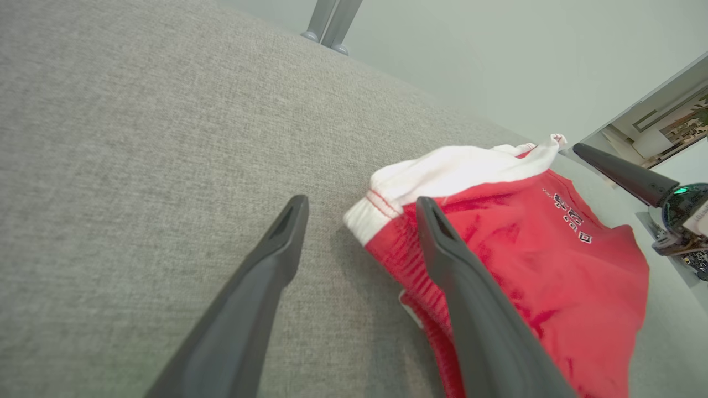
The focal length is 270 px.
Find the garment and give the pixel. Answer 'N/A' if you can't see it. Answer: [525, 260]
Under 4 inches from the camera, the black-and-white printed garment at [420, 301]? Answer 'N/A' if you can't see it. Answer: N/A
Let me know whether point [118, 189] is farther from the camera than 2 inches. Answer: Yes
